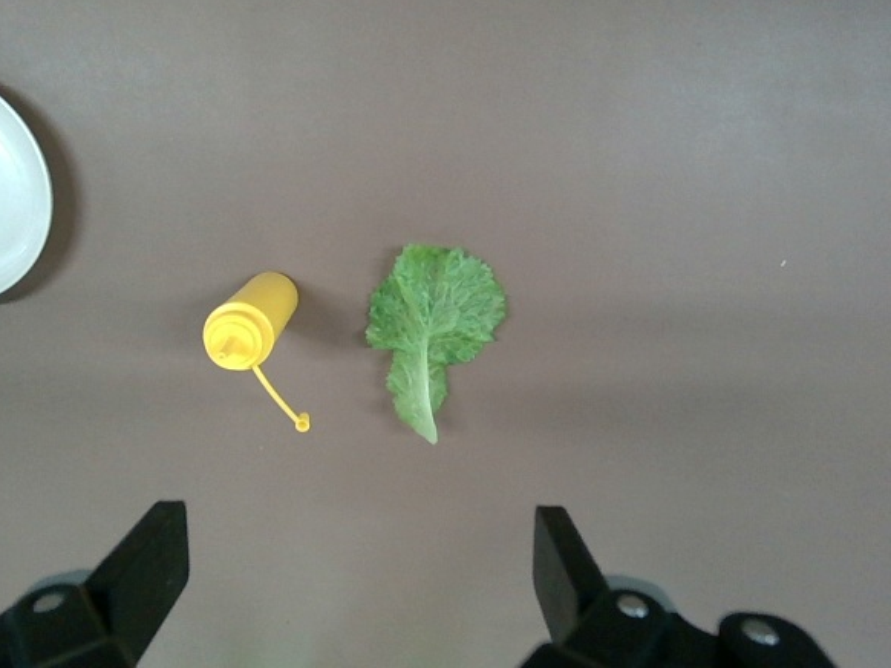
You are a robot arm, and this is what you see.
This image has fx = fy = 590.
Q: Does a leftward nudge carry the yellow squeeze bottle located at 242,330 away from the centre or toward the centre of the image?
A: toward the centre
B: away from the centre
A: B: away from the centre
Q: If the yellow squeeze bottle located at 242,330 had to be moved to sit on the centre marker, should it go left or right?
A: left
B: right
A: B: right
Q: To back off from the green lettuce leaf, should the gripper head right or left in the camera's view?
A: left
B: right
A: A: left
